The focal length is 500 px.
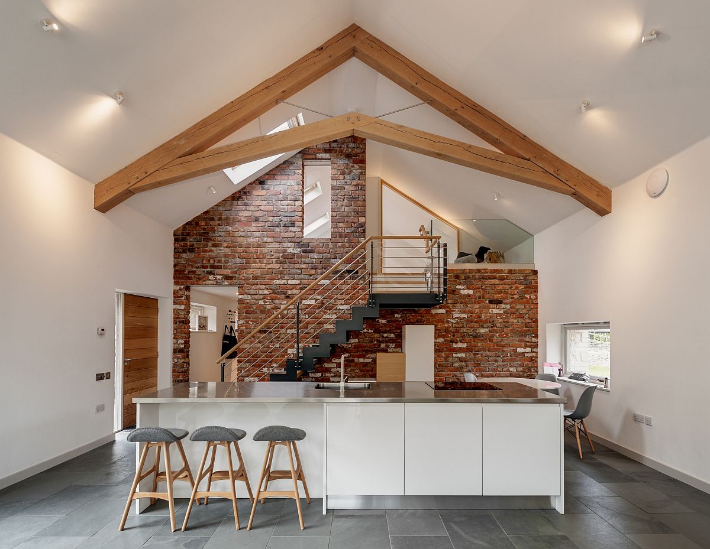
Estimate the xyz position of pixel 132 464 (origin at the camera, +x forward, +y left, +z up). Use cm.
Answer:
(509, 225, -193)

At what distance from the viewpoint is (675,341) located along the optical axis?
4.70 meters

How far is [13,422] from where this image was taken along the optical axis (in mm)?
4453

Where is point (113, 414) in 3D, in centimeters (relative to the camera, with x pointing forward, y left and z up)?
(621, 300, -174)

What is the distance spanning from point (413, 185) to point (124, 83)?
5202mm

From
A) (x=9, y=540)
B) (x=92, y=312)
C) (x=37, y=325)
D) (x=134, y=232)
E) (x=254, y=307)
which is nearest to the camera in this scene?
(x=9, y=540)

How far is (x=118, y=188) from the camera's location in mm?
5762

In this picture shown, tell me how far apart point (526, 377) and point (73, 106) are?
7361 millimetres

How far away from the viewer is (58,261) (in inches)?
203

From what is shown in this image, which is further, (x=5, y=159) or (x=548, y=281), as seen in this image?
(x=548, y=281)

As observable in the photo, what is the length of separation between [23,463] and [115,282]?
2.39 metres

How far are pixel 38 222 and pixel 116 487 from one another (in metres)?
2.61

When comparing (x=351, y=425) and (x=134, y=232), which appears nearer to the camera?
(x=351, y=425)

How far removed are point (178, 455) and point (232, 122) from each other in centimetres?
365

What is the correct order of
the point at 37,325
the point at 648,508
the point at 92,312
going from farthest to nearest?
the point at 92,312 > the point at 37,325 > the point at 648,508

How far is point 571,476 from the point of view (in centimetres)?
473

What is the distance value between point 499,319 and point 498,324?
0.09 metres

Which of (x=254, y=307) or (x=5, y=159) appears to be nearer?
(x=5, y=159)

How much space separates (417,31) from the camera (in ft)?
16.8

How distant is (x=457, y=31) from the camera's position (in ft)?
15.8

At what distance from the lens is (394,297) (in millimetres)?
7227

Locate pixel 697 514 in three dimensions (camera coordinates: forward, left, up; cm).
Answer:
(377, -258, -181)

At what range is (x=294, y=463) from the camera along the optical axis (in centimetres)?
409
